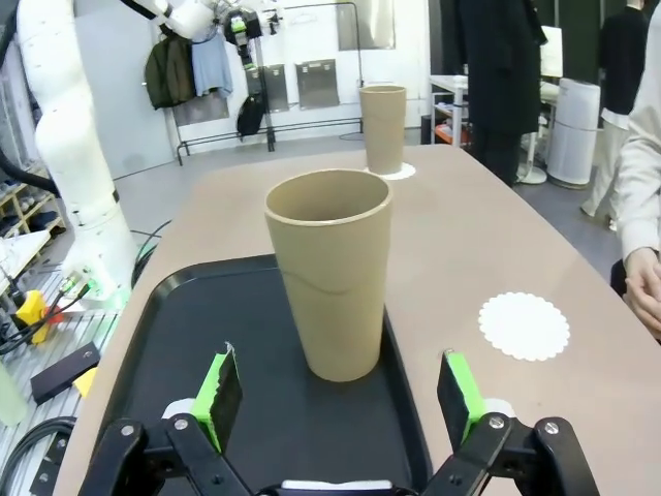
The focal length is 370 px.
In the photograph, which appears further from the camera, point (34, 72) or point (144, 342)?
point (34, 72)

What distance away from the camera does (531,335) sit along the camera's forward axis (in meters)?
0.32

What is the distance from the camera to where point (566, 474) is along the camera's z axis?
0.215 ft

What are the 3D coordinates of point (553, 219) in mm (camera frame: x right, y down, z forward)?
(1457, -262, 2164)

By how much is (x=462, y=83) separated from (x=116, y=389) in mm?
3141

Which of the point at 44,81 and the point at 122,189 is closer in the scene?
the point at 44,81

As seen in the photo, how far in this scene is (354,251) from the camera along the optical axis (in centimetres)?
21.9

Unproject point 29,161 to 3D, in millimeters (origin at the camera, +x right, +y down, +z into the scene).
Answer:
(-2850, -919, 2613)

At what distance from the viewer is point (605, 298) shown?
34.8 cm

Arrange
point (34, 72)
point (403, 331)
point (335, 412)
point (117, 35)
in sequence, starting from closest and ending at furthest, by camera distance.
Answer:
1. point (335, 412)
2. point (403, 331)
3. point (34, 72)
4. point (117, 35)

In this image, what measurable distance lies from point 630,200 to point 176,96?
12.627 ft

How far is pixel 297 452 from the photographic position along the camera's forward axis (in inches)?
9.87

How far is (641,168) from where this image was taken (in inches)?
17.68

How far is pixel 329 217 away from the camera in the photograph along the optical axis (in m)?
0.29

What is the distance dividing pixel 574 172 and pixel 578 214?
20.13 inches

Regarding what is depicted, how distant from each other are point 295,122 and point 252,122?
18.67 inches

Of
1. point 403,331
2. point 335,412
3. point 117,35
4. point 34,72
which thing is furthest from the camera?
point 117,35

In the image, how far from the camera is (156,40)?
3.13 meters

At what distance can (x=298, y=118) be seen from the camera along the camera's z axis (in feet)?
12.70

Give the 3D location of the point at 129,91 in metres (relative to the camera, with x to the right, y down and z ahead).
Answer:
(-2.180, -1.808, 3.342)

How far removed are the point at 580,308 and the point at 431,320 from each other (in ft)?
0.57

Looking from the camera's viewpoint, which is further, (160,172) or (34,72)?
(160,172)

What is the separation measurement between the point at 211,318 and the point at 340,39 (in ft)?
12.76
